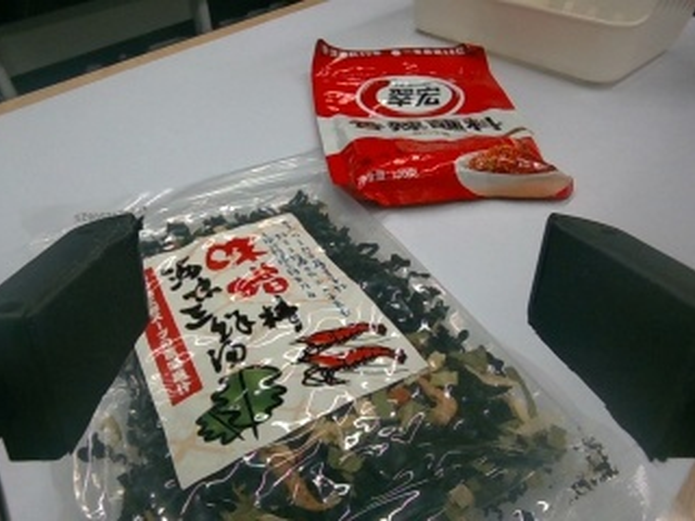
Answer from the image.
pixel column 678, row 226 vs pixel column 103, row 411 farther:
pixel column 678, row 226
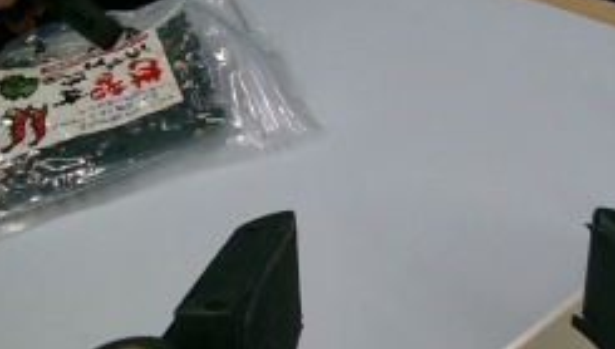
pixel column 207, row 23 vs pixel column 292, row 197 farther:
pixel column 207, row 23
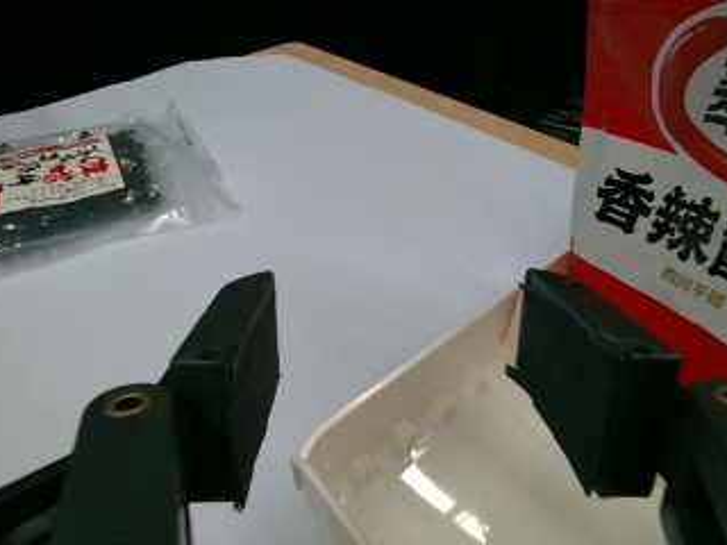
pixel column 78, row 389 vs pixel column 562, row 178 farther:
pixel column 562, row 178
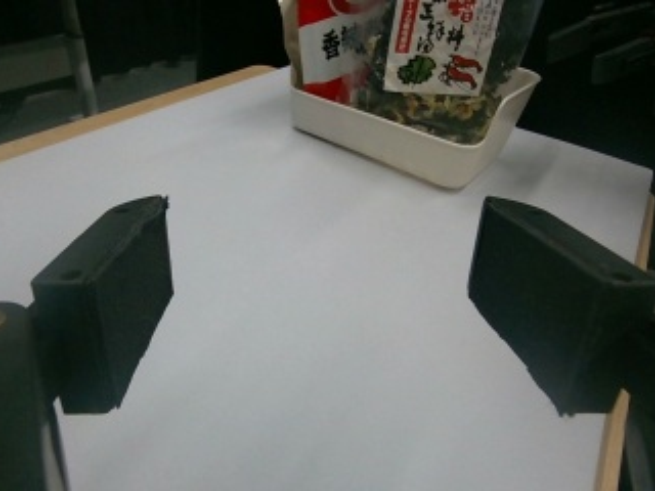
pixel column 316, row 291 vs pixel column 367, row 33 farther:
pixel column 367, row 33
